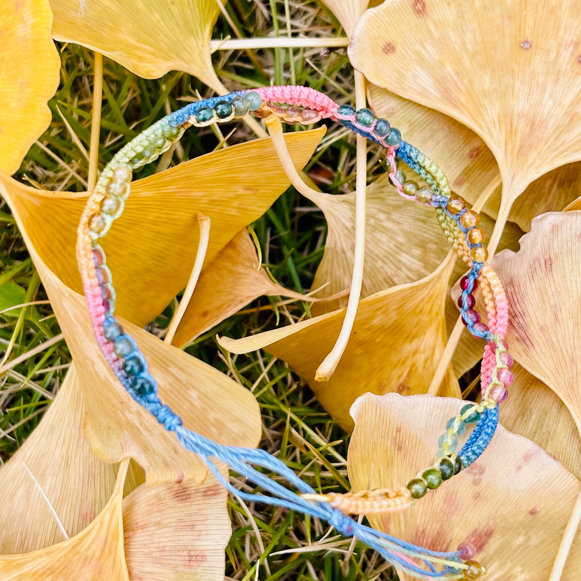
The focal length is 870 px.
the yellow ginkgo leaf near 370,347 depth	5 inches
